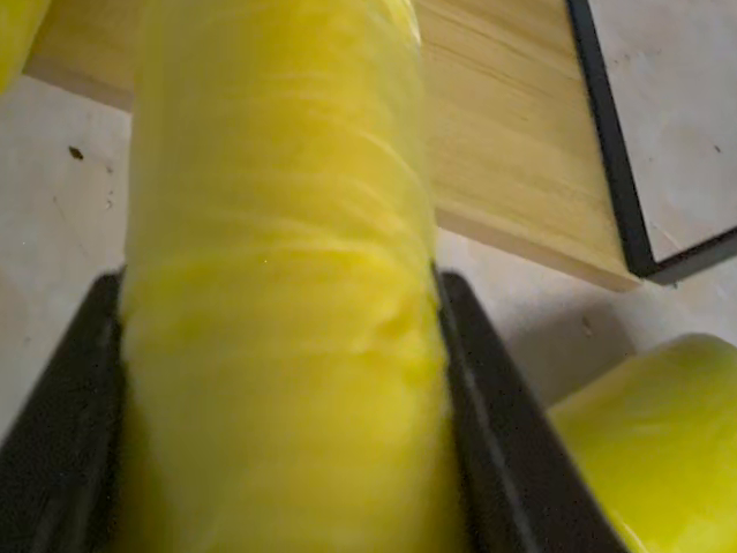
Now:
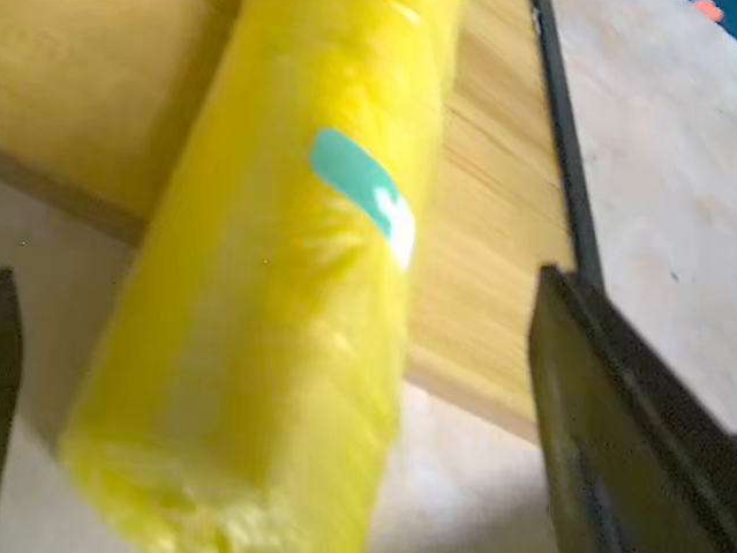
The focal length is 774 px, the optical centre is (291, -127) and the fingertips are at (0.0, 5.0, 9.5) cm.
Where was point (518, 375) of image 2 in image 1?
[542, 220]
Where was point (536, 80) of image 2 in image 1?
out of view
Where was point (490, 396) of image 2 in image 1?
[519, 235]
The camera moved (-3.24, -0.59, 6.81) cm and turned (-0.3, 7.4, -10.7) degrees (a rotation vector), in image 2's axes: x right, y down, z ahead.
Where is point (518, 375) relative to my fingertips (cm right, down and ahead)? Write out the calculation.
In image 1: (542, 220)
Lens distortion: small
With the camera's turn undone = (542, 220) rotated by (0.3, -7.4, 10.7) degrees = (370, 236)
Parallax in x = 370 - 518 = -148 px
Pixels from centre = 370 - 291 = 79 px
Depth = (focal length * move right - pixels from centre * move ahead) / parallax = (774 * (-3.24) - 79 * 6.81) / (-148) = (-2507.76 - 537.99) / (-148) = -3045.75 / (-148) = 20.6 cm
Right of the camera ~ 6.1 cm
Down from the camera ~ 12.6 cm
Offset = (right, down, depth) - fingertips = (6.1, 12.6, 20.6) - (0.0, 5.0, 9.5) = (6.1, 7.6, 11.1) cm
If I closed now, would that point be between the fingertips? no
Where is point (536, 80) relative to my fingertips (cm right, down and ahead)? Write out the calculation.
In image 1: out of view, so can't triangulate
Estimated depth ~ 30.3 cm
Right of the camera ~ 9.6 cm
Down from the camera ~ 7.6 cm
Offset = (right, down, depth) - fingertips = (9.6, 7.6, 30.3) - (0.0, 5.0, 9.5) = (9.6, 2.6, 20.8) cm
If I closed now, would that point be between the fingertips? no
